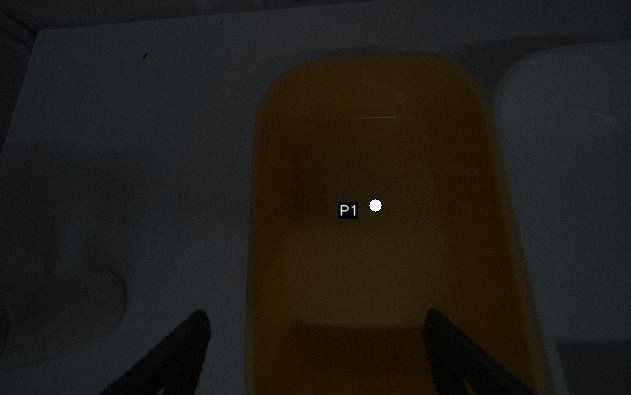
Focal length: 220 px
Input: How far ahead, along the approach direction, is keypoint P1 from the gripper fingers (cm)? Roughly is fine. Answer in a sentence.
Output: That'd be 11 cm.
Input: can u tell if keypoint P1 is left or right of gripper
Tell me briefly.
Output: Right, judging by the image.
